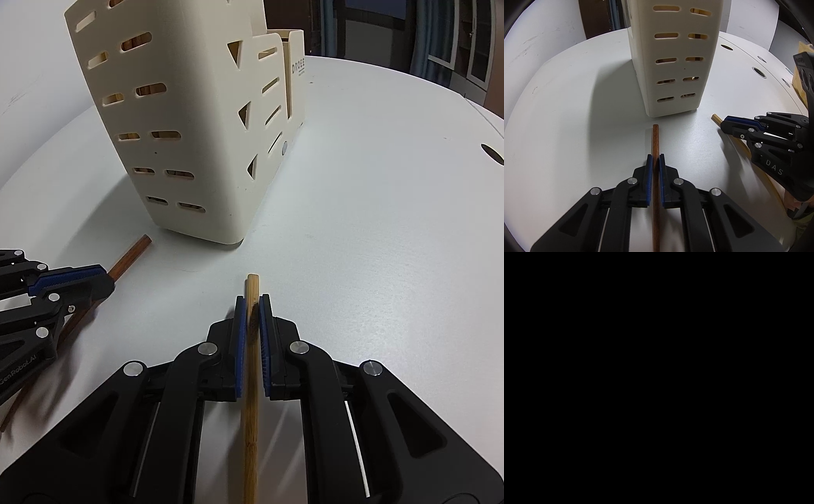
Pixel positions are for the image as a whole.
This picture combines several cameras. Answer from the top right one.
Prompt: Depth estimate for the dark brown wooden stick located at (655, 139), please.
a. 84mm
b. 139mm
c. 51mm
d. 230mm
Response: b. 139mm

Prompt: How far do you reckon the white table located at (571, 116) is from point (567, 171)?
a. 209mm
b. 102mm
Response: b. 102mm

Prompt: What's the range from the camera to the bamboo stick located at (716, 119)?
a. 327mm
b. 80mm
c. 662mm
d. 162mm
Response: d. 162mm

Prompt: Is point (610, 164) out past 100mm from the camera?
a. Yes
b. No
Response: a. Yes

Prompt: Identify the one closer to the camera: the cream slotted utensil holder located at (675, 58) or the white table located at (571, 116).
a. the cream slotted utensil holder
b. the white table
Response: a. the cream slotted utensil holder

